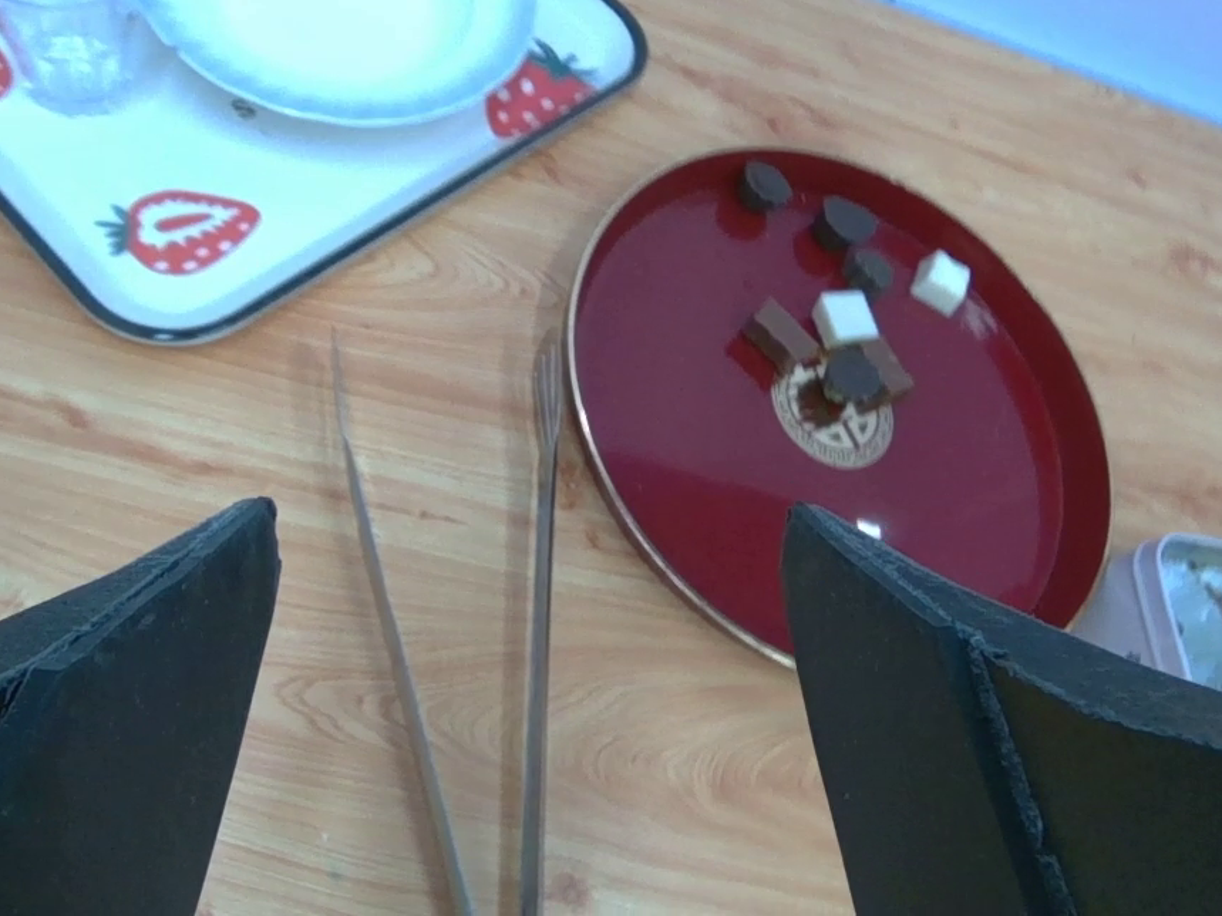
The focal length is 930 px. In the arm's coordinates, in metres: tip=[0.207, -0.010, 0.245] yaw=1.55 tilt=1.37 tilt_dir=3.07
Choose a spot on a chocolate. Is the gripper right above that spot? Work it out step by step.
Chocolate: pixel (777, 334)
Going straight down, the gripper lands at: (367, 742)
Offset right in the image ~ 0.184 m
Offset up in the image ~ 0.200 m
Image right, in the arm's axes = (cos(yaw), sin(yaw)) = (cos(1.55), sin(1.55)) = (0.021, 1.000)
Image up, in the arm's axes = (-sin(yaw), cos(yaw)) = (-1.000, 0.021)
Move = offset right * image right + offset up * image up = 0.184 * (0.021, 1.000) + 0.200 * (-1.000, 0.021) = (-0.196, 0.188) m
Target = tip + move = (0.207, -0.010) + (-0.196, 0.188) = (0.011, 0.178) m
Distance to move = sqrt((-0.196)**2 + 0.188**2) = 0.272 m
Lined up (within 0.02 m)? 0.272 >= 0.02, so no
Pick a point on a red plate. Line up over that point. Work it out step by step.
Red plate: pixel (966, 472)
Going straight down, the gripper lands at: (367, 742)
Offset right in the image ~ 0.300 m
Offset up in the image ~ 0.148 m
Image right, in the arm's axes = (cos(yaw), sin(yaw)) = (cos(1.55), sin(1.55)) = (0.021, 1.000)
Image up, in the arm's axes = (-sin(yaw), cos(yaw)) = (-1.000, 0.021)
Move = offset right * image right + offset up * image up = 0.300 * (0.021, 1.000) + 0.148 * (-1.000, 0.021) = (-0.142, 0.303) m
Target = tip + move = (0.207, -0.010) + (-0.142, 0.303) = (0.065, 0.293) m
Distance to move = sqrt((-0.142)**2 + 0.303**2) = 0.335 m
Lined up before moving (within 0.02 m)? 0.335 >= 0.02, so no
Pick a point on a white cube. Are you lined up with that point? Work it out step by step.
White cube: pixel (941, 280)
Going straight down, the gripper lands at: (367, 742)
Offset right in the image ~ 0.296 m
Offset up in the image ~ 0.258 m
Image right, in the arm's axes = (cos(yaw), sin(yaw)) = (cos(1.55), sin(1.55)) = (0.021, 1.000)
Image up, in the arm's axes = (-sin(yaw), cos(yaw)) = (-1.000, 0.021)
Move = offset right * image right + offset up * image up = 0.296 * (0.021, 1.000) + 0.258 * (-1.000, 0.021) = (-0.252, 0.301) m
Target = tip + move = (0.207, -0.010) + (-0.252, 0.301) = (-0.045, 0.291) m
Distance to move = sqrt((-0.252)**2 + 0.301**2) = 0.393 m
Lined up (within 0.02 m)? 0.393 >= 0.02, so no
